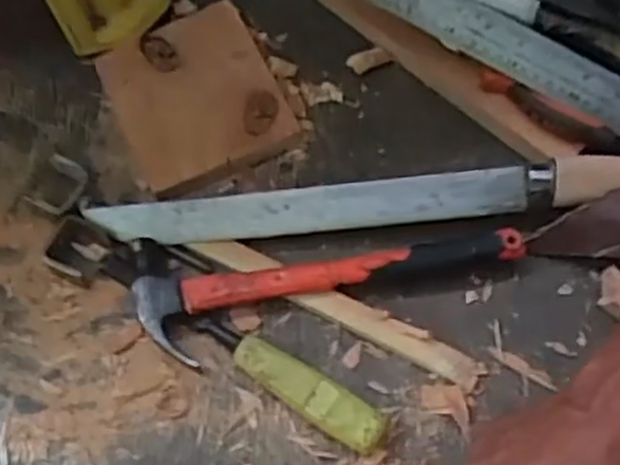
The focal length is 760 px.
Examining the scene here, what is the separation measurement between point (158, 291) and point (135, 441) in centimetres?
10.0

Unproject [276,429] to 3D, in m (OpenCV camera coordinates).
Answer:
(-0.022, 0.129, 0.493)

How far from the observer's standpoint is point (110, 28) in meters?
0.588

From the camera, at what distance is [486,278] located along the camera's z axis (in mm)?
537

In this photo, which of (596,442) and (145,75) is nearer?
(596,442)

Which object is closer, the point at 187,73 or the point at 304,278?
the point at 304,278

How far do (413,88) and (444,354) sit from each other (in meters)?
0.211

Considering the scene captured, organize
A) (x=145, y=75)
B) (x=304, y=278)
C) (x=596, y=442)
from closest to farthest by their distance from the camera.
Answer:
(x=596, y=442) → (x=304, y=278) → (x=145, y=75)

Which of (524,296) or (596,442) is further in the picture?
(524,296)

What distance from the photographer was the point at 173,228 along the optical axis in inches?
21.02

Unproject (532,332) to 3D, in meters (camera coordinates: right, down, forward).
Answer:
(0.151, 0.068, 0.523)

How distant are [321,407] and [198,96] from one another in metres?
0.244

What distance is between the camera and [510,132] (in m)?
0.568

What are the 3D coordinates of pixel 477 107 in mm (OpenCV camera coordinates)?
(123, -92, 574)

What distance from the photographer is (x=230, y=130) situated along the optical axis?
56.6 cm

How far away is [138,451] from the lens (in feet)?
1.600

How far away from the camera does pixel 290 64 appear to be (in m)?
0.600

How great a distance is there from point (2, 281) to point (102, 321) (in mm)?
80

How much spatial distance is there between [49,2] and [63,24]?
0.026 meters

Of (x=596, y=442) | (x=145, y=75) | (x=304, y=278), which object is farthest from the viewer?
(x=145, y=75)

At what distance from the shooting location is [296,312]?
524mm

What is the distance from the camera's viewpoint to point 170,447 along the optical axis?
487mm

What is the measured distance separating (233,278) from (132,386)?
100 mm
